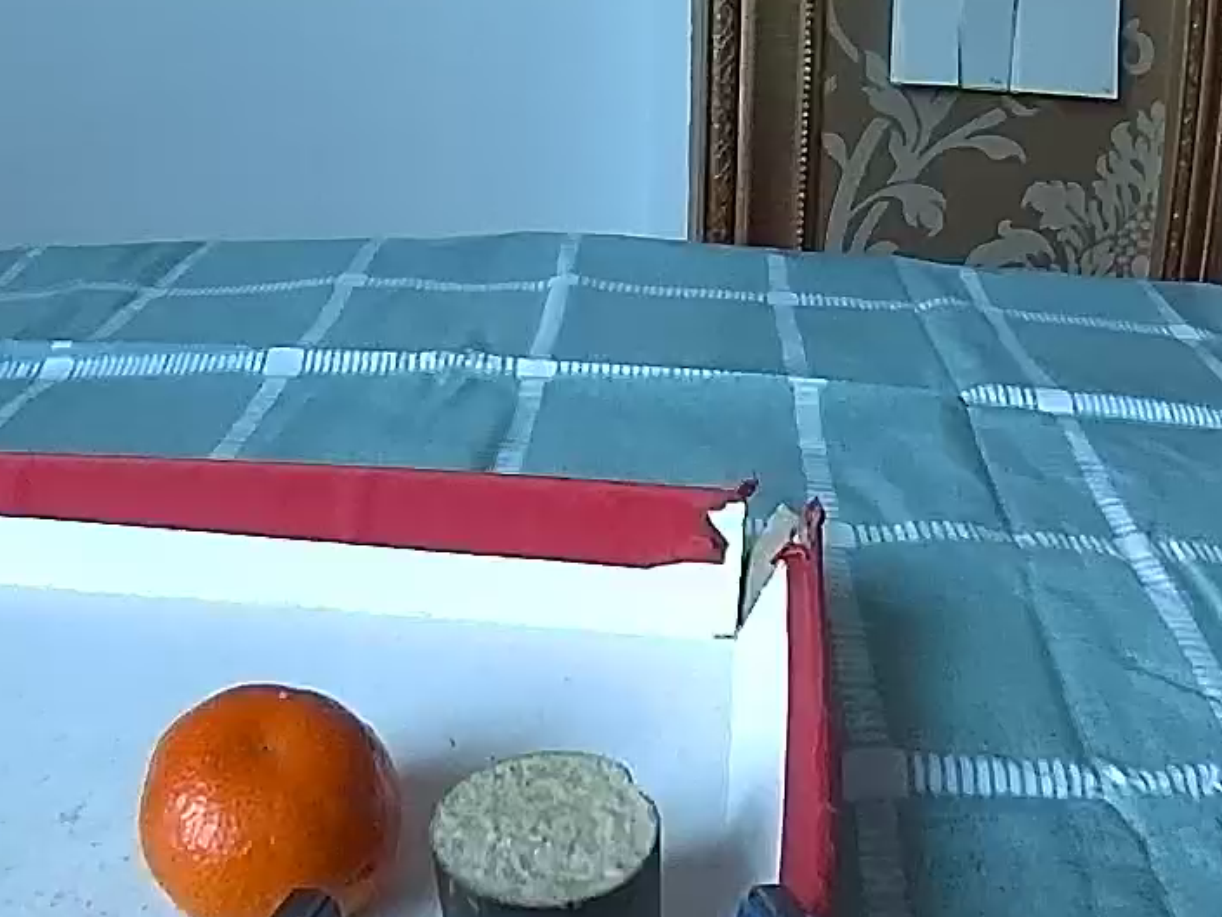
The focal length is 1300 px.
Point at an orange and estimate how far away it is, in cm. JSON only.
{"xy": [269, 787], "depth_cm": 19.9}
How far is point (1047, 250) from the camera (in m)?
0.839
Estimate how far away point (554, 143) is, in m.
0.828
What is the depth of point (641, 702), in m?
0.272
